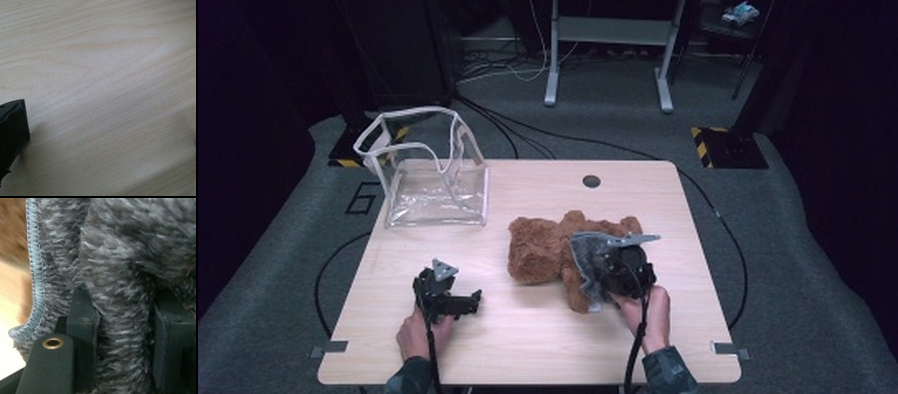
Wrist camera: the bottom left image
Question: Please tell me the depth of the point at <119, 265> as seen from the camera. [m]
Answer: Around 0.079 meters.

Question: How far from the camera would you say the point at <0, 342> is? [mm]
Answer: It's 209 millimeters away.

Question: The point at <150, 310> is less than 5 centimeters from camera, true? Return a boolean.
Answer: False

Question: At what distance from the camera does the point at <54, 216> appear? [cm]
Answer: Roughly 9.2 centimeters.

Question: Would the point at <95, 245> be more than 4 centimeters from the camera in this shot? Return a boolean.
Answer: True

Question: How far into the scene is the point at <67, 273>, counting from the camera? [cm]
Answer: Roughly 9.9 centimeters from the viewpoint.

